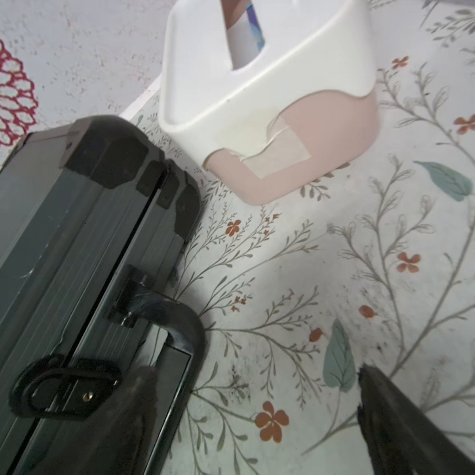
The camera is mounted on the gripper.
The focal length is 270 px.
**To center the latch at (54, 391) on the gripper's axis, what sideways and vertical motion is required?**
The alignment correction needed for the latch at (54, 391) in gripper coordinates is 12.2 centimeters left and 6.1 centimeters down.

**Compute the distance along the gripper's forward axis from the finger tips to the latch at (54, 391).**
The approach-axis offset between the TCP and the latch at (54, 391) is 3.8 centimeters.

